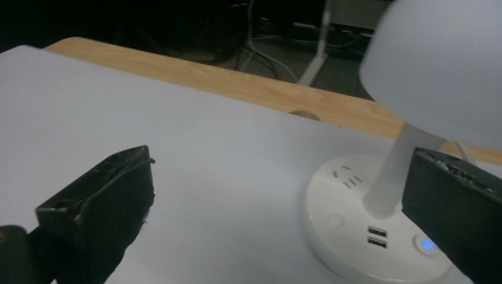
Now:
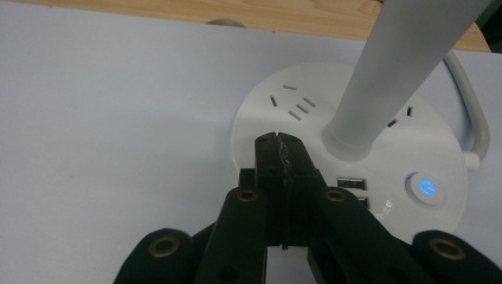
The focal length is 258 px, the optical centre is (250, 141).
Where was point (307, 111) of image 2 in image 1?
[355, 184]
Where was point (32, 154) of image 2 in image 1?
[186, 178]
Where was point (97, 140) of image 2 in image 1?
[222, 177]
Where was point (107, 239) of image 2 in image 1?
[224, 236]
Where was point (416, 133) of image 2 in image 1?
hidden
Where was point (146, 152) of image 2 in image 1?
[249, 190]
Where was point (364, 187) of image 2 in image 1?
[385, 236]
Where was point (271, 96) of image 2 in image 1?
[334, 171]
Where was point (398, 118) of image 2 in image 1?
hidden
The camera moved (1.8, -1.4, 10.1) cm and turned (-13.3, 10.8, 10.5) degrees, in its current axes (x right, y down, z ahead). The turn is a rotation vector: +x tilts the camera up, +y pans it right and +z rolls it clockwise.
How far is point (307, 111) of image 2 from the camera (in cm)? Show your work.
Match in image 1: (355, 184)
Lens distortion: small
With the camera's turn undone = (355, 184) rotated by (13.3, -10.8, -10.5) degrees = (302, 109)
Disparity in x = 302 - 307 = -5 px, too small to triangulate
Depth ≈ 13.8 cm
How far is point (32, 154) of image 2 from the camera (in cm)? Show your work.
Match in image 1: (186, 178)
Lens distortion: small
With the camera's turn undone = (186, 178) rotated by (13.3, -10.8, -10.5) degrees = (135, 135)
Disparity in x = 135 - 32 = 103 px
Pixels from centre = 135 - 250 = -115 px
Depth = (focal length × move right - pixels from centre × move ahead) / disparity = (258 × 1.8 - (-115) × 10.1) / 103 = (464.4 - (-1161.5)) / 103 = 1625.9 / 103 = 15.8 cm
